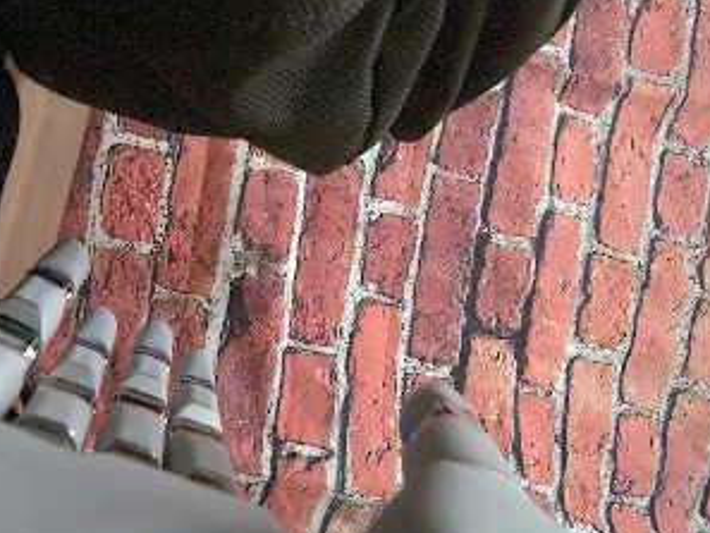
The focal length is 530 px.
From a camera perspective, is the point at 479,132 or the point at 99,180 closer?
the point at 99,180

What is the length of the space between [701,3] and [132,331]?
0.71 m

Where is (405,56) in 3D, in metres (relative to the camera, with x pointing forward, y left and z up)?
(0.150, -0.010, 0.049)

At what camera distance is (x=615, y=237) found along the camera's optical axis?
2.312 feet

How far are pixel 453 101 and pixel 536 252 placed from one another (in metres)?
0.48

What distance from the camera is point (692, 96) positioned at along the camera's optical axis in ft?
2.45

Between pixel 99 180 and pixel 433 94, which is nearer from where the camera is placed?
pixel 433 94

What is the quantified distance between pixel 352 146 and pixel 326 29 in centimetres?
6.8

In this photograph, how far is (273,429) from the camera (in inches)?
19.49

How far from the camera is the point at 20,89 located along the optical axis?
0.26 m

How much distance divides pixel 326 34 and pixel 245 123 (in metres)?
0.03

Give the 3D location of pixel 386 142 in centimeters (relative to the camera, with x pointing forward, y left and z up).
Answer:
(60.1, -2.4, 11.7)

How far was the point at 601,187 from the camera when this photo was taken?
2.304ft

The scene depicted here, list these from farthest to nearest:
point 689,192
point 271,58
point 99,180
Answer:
point 689,192, point 99,180, point 271,58

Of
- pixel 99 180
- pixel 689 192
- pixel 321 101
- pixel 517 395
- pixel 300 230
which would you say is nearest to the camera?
pixel 321 101

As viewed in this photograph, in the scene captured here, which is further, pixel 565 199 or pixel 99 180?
pixel 565 199

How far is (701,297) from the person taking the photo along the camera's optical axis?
740mm

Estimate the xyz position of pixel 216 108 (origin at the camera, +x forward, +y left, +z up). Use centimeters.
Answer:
(11.9, 3.1, 3.3)

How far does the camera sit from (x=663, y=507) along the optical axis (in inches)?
27.99

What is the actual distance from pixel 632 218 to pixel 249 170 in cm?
44.0

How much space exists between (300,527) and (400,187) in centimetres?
33.8

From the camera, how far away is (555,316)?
669 mm

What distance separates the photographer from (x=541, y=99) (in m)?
0.68
